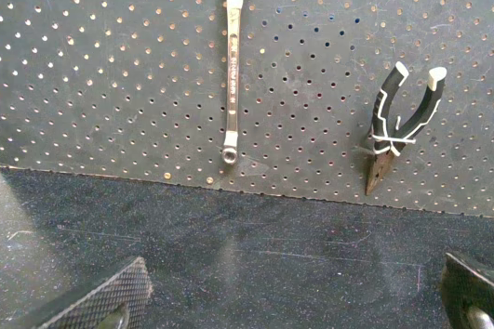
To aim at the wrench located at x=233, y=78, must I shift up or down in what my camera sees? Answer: up
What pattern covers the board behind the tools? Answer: Rows of small round holes
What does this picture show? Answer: A silver wrench and a pair of pliers with black and white handles are against a dark perforated board, next to a dark speckled surface, with parts of a gripper at the bottom edges.
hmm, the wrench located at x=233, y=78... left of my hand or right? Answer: left
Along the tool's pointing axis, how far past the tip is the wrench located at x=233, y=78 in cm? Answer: 24.3 cm
